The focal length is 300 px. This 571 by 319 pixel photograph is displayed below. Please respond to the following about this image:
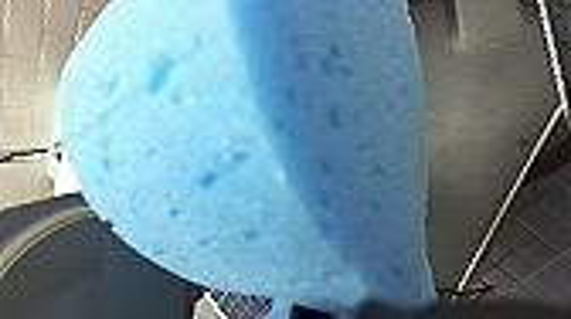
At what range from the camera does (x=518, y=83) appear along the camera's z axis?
362mm

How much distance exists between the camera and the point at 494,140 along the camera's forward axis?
37.9cm

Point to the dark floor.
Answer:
[528, 256]

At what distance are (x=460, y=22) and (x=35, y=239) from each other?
1.620ft

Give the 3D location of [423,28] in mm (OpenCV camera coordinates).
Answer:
(208, -191, 422)

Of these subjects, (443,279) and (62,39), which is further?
(62,39)

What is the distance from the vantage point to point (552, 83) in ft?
1.14

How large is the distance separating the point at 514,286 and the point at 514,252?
0.08 meters

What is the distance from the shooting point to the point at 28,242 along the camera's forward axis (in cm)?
13.2

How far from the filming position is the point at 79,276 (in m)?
0.15

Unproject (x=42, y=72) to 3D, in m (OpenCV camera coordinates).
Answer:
(-0.662, -0.252, 0.830)

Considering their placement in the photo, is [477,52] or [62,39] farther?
[62,39]

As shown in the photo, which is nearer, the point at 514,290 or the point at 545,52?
the point at 545,52

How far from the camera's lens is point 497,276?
27.07 inches

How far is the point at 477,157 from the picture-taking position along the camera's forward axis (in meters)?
0.39

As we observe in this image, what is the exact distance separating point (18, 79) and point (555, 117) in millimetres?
1152

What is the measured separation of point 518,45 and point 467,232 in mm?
247

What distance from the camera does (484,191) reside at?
0.39m
